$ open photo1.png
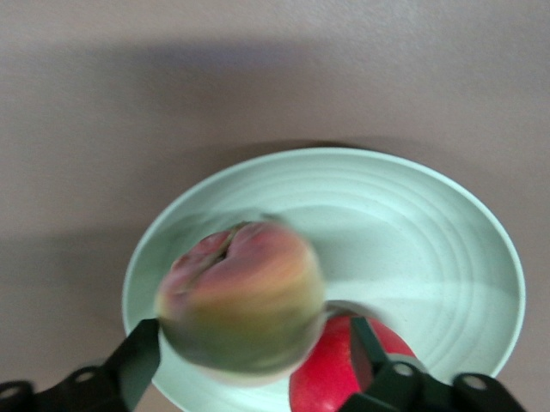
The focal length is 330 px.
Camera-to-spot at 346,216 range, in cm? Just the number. 17.7
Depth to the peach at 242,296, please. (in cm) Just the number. 13.2
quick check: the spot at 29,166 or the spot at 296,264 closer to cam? spot at 296,264
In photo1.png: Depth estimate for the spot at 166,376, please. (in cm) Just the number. 21.2
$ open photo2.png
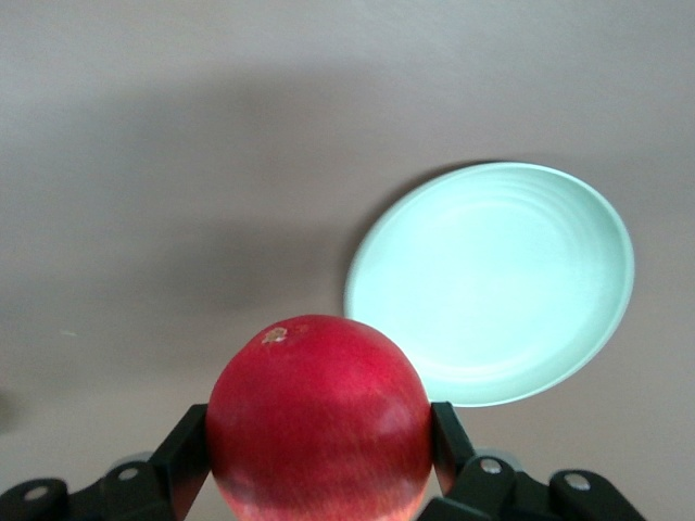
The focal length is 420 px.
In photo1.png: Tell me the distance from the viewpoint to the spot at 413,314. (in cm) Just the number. 20.1
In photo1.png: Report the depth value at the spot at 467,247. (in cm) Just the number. 17.3
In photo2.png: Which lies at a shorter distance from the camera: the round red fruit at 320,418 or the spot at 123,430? round red fruit at 320,418
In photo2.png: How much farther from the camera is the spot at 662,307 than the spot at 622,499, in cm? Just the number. 26.6
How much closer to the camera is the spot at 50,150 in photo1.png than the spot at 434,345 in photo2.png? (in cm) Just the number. 19.4
